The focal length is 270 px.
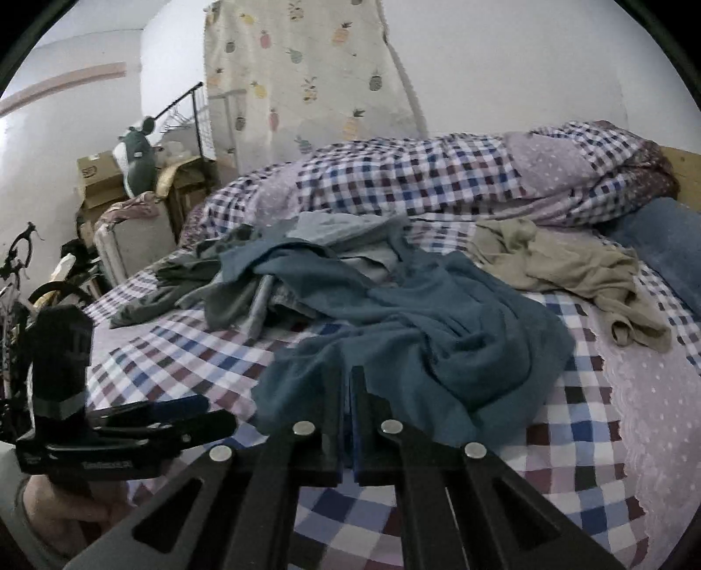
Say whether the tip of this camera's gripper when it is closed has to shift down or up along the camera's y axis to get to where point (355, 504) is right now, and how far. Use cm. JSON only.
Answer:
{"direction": "down", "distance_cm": 10.2}

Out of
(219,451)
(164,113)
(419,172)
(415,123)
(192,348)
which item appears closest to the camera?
(219,451)

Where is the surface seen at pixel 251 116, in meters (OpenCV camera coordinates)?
(-0.530, -1.059, 1.184)

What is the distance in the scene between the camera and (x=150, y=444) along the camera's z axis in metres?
0.098

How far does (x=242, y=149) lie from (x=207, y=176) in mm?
276

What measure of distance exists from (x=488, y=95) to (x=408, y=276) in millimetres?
1029

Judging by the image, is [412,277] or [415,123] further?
[415,123]

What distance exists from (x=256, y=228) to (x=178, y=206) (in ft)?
2.963

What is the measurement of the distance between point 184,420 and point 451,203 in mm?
711

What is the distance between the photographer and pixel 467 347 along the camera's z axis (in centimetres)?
17.2

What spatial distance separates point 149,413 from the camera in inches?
6.72

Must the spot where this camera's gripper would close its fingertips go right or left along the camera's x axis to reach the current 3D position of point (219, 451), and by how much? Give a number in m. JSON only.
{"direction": "left", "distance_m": 0.037}

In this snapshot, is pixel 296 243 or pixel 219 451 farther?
pixel 296 243

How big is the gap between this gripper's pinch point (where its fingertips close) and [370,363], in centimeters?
6.9

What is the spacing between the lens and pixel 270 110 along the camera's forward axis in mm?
1135

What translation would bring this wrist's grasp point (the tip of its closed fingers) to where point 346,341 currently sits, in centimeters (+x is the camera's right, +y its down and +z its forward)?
(-0.1, -0.6, 8.9)

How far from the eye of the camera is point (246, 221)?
0.854 m

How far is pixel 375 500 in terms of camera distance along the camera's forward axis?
154 mm

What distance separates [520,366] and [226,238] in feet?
2.559

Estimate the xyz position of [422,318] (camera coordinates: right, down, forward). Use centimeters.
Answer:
(6.4, 1.2, 21.8)

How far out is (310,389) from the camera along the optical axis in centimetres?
18.8

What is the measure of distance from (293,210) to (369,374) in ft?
2.335

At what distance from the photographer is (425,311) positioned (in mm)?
249

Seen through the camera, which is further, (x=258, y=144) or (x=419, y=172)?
(x=258, y=144)

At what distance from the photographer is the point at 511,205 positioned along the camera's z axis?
1.890ft

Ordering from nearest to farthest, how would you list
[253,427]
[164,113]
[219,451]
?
[219,451]
[253,427]
[164,113]

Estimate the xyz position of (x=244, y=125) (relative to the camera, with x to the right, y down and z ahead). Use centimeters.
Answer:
(-58.2, -103.2, 122.6)
